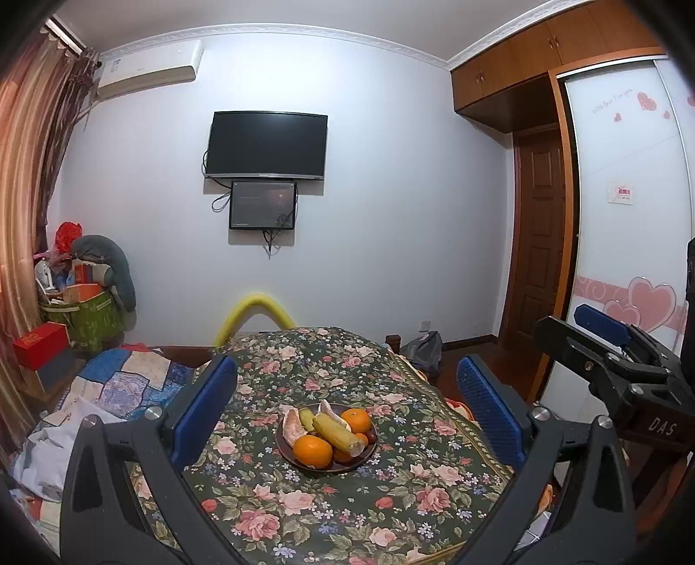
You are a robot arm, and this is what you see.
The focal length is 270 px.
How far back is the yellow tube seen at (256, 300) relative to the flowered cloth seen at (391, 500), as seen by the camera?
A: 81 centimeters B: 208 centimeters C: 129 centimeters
C
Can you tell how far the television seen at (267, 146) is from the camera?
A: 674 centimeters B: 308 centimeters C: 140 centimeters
C
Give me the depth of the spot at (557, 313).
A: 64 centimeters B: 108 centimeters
B
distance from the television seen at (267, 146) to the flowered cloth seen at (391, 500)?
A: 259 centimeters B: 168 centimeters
B
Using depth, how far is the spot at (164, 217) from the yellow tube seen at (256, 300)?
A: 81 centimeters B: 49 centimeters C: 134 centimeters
A
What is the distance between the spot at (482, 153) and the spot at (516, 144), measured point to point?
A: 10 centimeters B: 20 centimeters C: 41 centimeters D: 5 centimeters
C
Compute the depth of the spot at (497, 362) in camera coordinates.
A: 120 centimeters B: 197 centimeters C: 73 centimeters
B
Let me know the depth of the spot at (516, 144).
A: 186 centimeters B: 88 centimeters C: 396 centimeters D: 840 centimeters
A
